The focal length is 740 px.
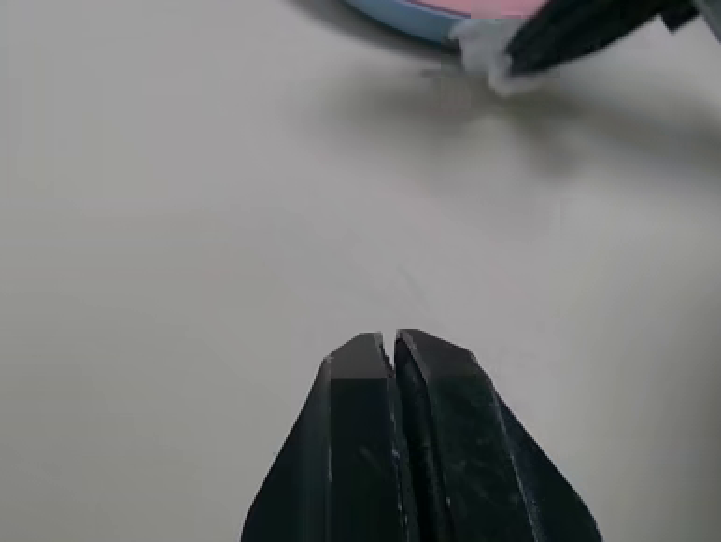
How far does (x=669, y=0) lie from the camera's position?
304 millimetres

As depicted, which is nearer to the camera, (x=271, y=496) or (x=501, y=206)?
(x=271, y=496)

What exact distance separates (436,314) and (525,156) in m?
0.125

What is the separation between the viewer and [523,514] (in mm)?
63

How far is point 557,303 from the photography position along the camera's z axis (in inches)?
10.56

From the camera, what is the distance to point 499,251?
0.934 ft

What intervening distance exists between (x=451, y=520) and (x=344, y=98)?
1.005 ft

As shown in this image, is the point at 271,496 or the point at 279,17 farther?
the point at 279,17

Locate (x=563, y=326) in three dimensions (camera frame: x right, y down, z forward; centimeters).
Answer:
(7.0, 1.9, 26.0)

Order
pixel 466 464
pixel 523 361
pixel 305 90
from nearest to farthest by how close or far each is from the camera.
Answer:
pixel 466 464
pixel 523 361
pixel 305 90

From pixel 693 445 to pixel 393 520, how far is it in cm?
20.0

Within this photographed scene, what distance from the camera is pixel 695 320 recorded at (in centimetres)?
27.9

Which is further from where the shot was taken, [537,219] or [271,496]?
[537,219]

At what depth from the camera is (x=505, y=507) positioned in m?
0.063

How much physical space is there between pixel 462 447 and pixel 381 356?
0.063 ft

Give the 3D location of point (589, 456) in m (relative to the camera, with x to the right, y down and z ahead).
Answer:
(0.067, 0.055, 0.219)

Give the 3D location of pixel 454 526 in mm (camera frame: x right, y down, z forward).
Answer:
(8, 21, 61)

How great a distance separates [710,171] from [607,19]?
10.5 centimetres

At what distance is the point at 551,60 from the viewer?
32.6 cm

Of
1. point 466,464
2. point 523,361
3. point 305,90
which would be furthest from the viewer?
point 305,90

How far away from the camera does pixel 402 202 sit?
29.8 centimetres

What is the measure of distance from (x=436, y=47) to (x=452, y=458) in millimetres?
367

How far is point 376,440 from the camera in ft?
0.228
